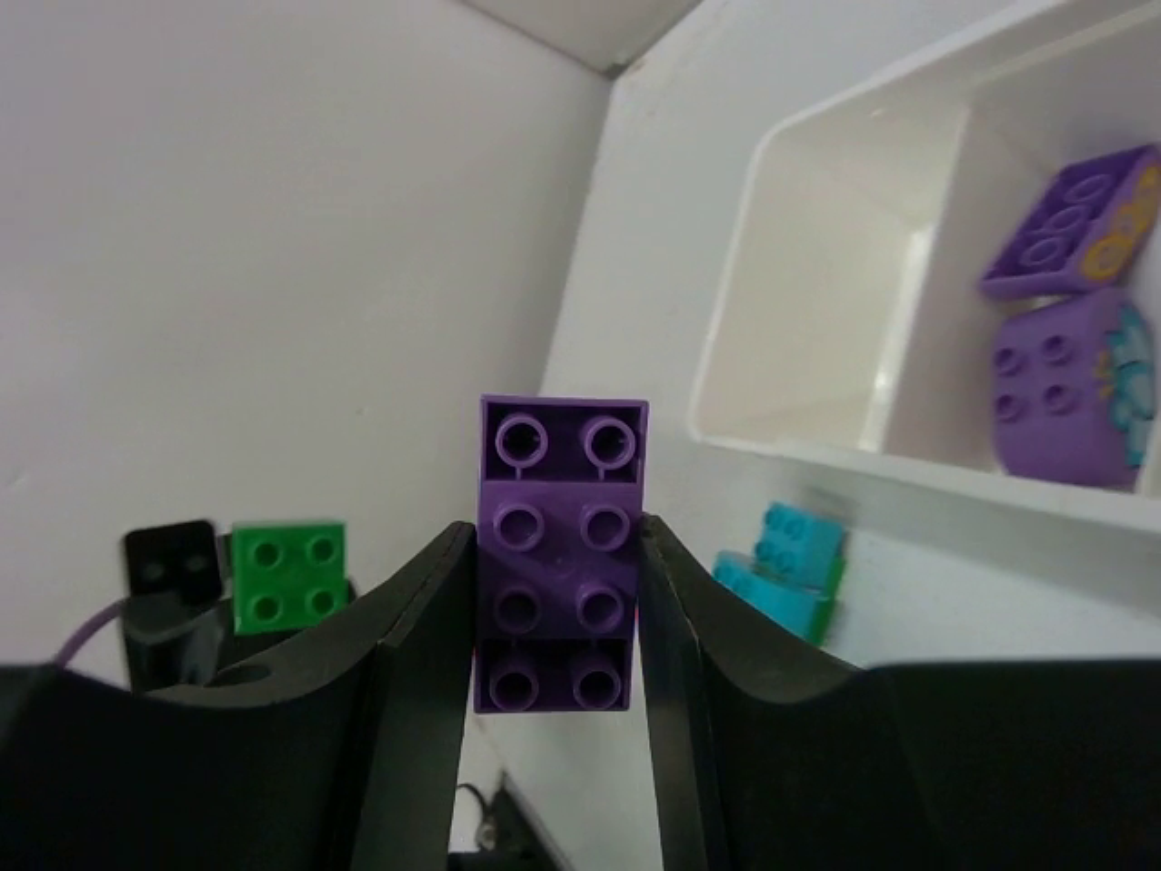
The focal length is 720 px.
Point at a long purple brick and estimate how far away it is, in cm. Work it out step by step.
Pixel: (559, 554)
Opposite edges: (551, 709), (565, 399)
Size in the image = √((565 − 551)² + (709 − 399)²) = 310 px
Real size ≈ 6.1 cm
Distance from the camera = focal length × real size ÷ size in the image = 720 × 6.1 ÷ 310 = 14.2 cm
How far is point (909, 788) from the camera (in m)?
0.031
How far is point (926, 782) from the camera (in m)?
0.030
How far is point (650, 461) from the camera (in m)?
0.520
